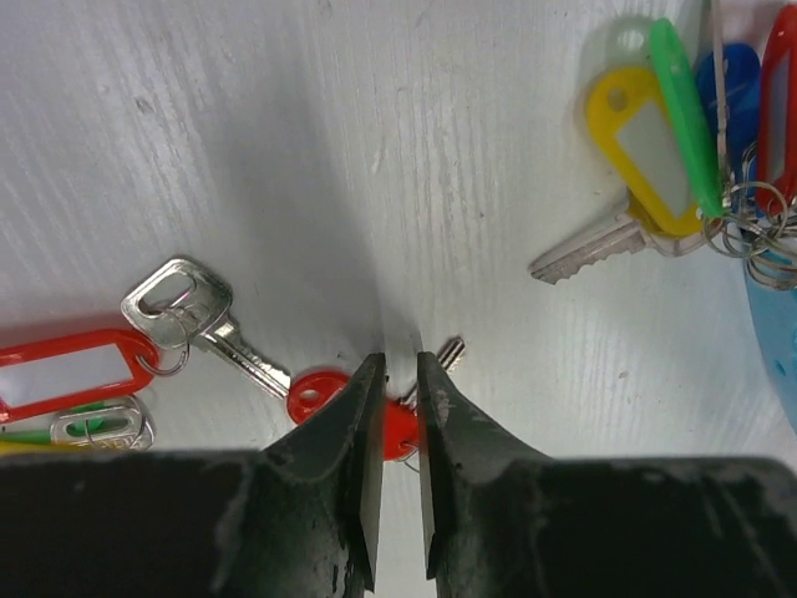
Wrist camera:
If grasping right here misses the red-tagged key seen at (65, 373), should the retry be further to the right or left in the camera view? Answer in JSON. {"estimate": "left"}
Using top-left origin pixel coordinates, which of the yellow plastic key tag seen at (627, 112) or the red key seen at (314, 389) has the minimum vertical coordinate? Answer in JSON. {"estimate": "the yellow plastic key tag"}
If some code reports x(the yellow plastic key tag seen at (627, 112)) > x(the red key seen at (314, 389)) for this photo, which way across the image, right or left, does its x-axis run? Answer in JSON. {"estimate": "right"}
To move the red-tagged key seen at (65, 373) farther from the middle of the picture, which way would it have to go, left or right? Answer in JSON. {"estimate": "left"}
Which is nearer to bumping into the bottom border of the picture: the red-tagged key seen at (65, 373) or the yellow plastic key tag seen at (627, 112)? Answer in JSON. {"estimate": "the red-tagged key"}
